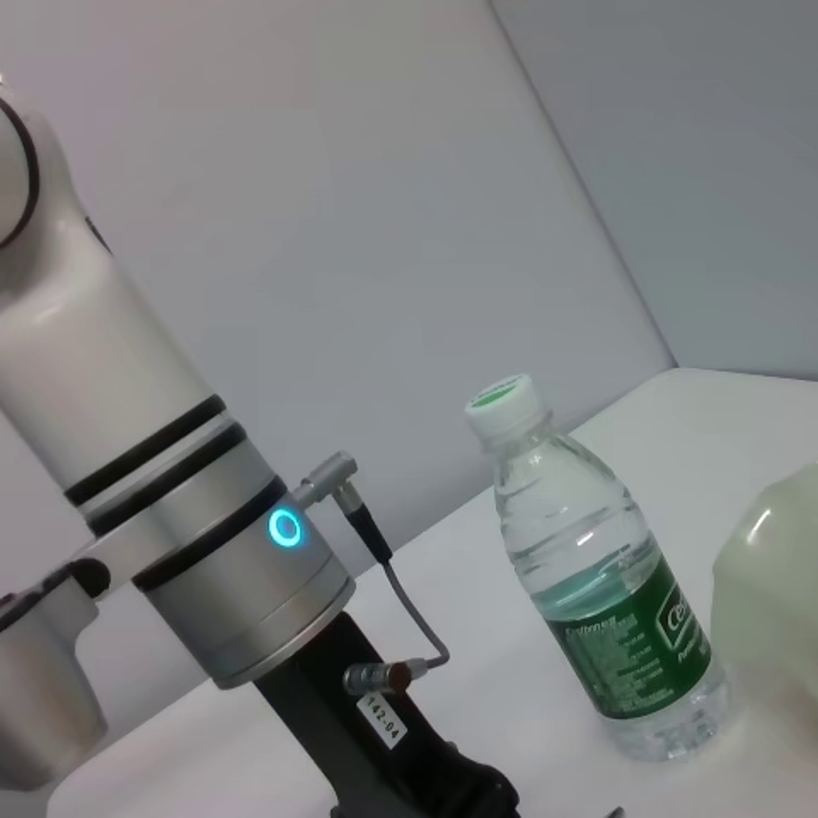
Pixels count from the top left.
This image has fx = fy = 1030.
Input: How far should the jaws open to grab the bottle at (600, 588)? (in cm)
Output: Roughly 5.9 centimetres.
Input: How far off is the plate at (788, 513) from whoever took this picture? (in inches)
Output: Estimated at 19.8 inches.
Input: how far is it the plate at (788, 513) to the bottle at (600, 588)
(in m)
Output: It comes to 0.126 metres.
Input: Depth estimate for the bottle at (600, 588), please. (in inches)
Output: Looks like 16.8 inches.
